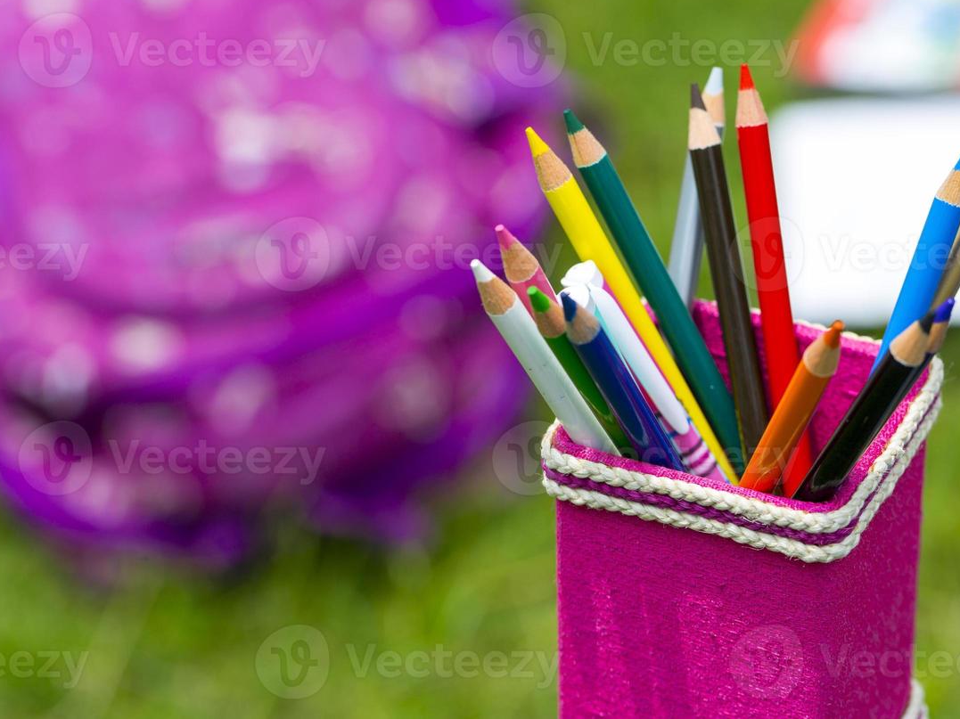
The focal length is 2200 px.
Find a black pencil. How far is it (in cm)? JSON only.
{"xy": [726, 273], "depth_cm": 52.4}
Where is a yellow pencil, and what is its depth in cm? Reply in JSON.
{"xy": [613, 278], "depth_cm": 51.7}
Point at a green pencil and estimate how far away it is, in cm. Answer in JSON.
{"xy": [655, 286], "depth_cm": 52.1}
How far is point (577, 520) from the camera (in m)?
0.52
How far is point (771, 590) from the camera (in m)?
0.50
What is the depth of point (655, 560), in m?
0.51
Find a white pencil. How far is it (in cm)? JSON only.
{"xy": [689, 206], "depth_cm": 54.6}
